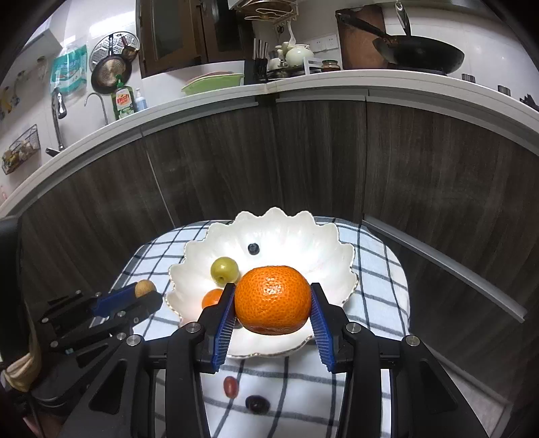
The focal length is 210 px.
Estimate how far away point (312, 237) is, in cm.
36.3
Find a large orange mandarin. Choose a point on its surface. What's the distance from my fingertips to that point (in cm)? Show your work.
Where the fingertips would meet: pixel (274, 289), depth ~ 12.9 cm
Large orange mandarin: pixel (272, 297), depth ~ 9.7 cm
Forward = object depth - fingertip depth = 9.7 - 12.9 = -3.2 cm
Right of the fingertips ~ -0.1 cm
Down from the fingertips ~ -0.5 cm
Distance = sqrt(forward**2 + right**2 + down**2) = sqrt((-3.2)**2 + (-0.1)**2 + (-0.5)**2) = 3.2 cm
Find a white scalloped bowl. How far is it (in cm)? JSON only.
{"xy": [304, 245], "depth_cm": 37.3}
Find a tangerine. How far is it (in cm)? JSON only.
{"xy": [212, 297], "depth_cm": 28.1}
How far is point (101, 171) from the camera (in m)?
0.42
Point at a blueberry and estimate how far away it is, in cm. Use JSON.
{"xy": [255, 403], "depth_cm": 17.0}
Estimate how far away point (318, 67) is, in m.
0.81
